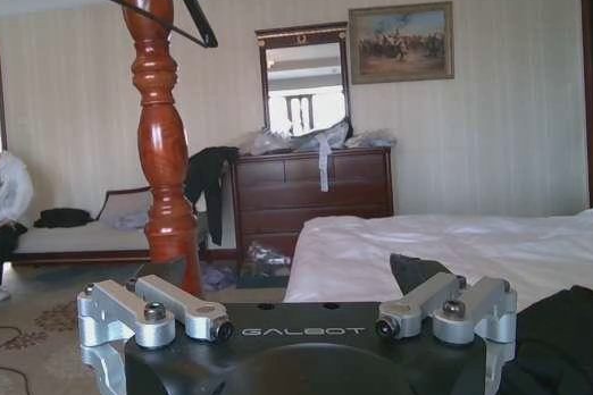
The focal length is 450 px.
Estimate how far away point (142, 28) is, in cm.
69.4
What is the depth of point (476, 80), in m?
3.572
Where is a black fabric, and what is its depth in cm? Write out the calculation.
Location: (52, 217)
Edges: (40, 217), (90, 217)
Span in pixels = 90 - 40 = 50 px
Physical span ≈ 41.4 cm
Distance from the camera = focal length × physical span / span in pixels = 450 × 41.4 / 50 = 372.6 cm
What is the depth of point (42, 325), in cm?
256.4
